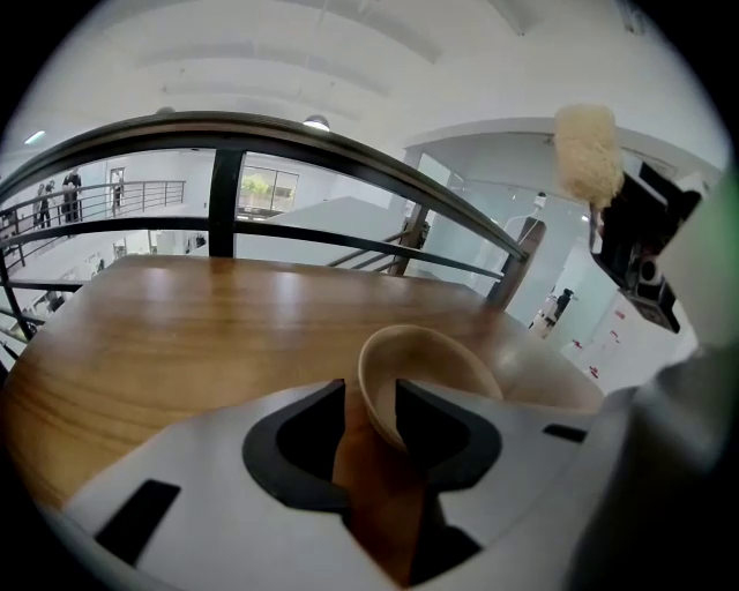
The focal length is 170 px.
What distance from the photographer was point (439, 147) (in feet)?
8.60

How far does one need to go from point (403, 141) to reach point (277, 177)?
17.211ft

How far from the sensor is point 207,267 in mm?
244

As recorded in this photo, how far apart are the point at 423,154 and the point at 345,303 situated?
12.891 feet

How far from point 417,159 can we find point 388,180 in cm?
335.3

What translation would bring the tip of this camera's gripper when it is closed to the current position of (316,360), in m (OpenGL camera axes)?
(-0.061, -0.015, -0.064)

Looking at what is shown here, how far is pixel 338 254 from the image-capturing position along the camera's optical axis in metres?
2.08

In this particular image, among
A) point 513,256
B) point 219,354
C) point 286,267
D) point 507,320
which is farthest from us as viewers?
point 513,256

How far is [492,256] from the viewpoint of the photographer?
2963mm

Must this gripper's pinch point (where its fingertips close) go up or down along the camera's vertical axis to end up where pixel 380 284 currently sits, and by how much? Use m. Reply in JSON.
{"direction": "up", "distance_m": 0.079}

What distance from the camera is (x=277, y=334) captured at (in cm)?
18.5

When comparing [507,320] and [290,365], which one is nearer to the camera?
[290,365]

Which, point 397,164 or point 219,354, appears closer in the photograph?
point 219,354

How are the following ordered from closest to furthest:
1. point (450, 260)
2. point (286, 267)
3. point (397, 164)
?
point (286, 267) < point (397, 164) < point (450, 260)

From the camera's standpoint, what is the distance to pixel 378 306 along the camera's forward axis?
306 millimetres

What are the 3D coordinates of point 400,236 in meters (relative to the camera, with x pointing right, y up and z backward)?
(0.445, 0.819, -2.293)

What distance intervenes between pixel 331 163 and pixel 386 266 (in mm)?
2110

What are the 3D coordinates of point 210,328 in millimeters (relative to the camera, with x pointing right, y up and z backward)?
(-176, -37, -155)

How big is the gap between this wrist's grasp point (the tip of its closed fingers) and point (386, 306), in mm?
209

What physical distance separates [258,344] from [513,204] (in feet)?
13.43

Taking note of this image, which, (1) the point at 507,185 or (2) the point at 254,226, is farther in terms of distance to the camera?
(1) the point at 507,185

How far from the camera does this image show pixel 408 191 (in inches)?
17.29

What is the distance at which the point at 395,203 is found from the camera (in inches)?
119.67

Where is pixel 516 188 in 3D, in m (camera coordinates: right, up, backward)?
(2.832, 2.039, -2.396)

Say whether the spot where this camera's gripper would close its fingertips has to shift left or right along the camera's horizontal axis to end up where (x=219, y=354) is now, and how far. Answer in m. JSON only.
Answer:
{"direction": "left", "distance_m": 0.153}

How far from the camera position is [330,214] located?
1.83 m

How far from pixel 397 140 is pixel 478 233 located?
310.7 centimetres
